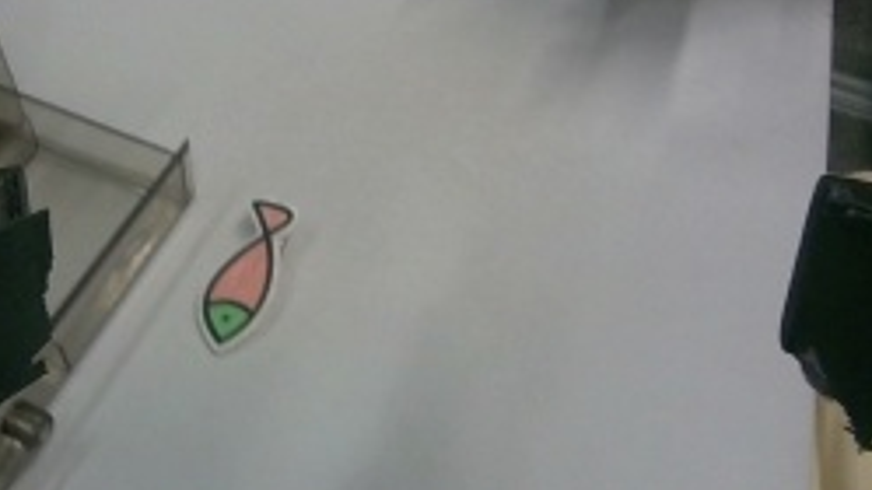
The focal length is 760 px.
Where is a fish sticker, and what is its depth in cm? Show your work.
Pixel: (239, 288)
Edges: (210, 347), (280, 206)
Apparent size = √((280 − 210)² + (347 − 206)²) = 157 px
Actual size ≈ 5.5 cm
Depth = focal length × actual size ÷ apparent size = 760 × 5.5 ÷ 157 = 26.6 cm
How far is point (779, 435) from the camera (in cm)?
23.6
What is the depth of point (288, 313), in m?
0.255
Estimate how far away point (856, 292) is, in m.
0.077
